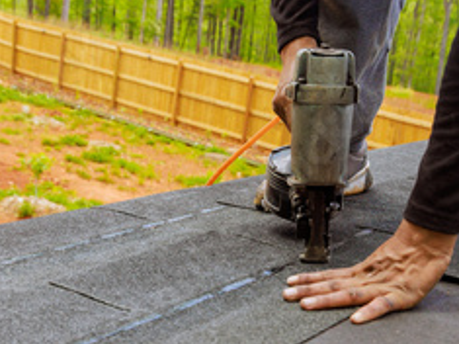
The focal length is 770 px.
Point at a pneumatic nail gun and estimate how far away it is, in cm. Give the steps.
Pixel: (315, 149)
Endpoints: (301, 258), (327, 49)
Size in pixels = sqrt((327 - 301)^2 + (258 - 49)^2) = 211 px
Real size ≈ 28.7 cm
Distance from the camera = focal length * real size / size in pixels = 770 * 28.7 / 211 = 104.7 cm
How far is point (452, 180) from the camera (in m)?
0.924
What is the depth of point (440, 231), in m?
0.936
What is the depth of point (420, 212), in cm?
94.4
